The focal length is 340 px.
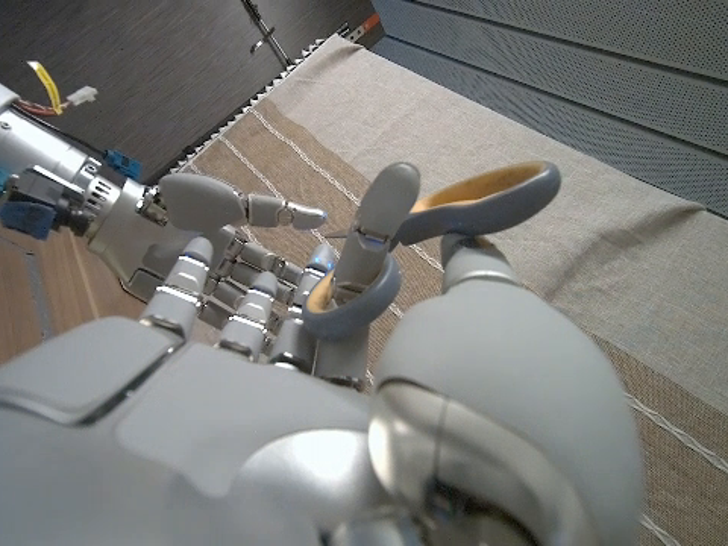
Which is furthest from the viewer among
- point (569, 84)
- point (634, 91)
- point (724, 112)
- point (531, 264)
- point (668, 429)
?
point (569, 84)

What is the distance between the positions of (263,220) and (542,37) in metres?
1.504

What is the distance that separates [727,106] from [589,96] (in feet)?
1.243

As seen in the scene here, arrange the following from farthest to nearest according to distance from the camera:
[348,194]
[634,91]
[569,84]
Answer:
[569,84], [634,91], [348,194]

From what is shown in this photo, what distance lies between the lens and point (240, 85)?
1.604 m

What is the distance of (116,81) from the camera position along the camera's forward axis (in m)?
1.379

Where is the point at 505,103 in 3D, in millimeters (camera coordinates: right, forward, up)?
(647, 1642, 720)

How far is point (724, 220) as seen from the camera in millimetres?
554

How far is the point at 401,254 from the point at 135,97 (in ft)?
4.883

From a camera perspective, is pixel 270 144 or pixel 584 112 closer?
pixel 270 144

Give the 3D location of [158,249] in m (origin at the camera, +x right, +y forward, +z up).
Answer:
(-0.170, 0.265, 0.018)

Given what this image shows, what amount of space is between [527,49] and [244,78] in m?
1.227

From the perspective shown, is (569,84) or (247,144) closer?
(247,144)

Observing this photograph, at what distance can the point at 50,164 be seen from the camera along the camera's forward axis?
0.205 m

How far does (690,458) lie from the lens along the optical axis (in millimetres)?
435

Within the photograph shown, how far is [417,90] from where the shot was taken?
0.835 meters

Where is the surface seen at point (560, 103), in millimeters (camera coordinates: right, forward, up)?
(784, 1451, 628)

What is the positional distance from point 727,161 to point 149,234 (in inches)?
63.73

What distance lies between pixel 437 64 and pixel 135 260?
1909 millimetres

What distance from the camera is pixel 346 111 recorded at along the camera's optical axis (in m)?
0.861

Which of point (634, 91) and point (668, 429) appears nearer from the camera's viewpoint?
point (668, 429)

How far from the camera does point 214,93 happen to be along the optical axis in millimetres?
1561

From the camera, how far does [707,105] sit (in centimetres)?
111.5
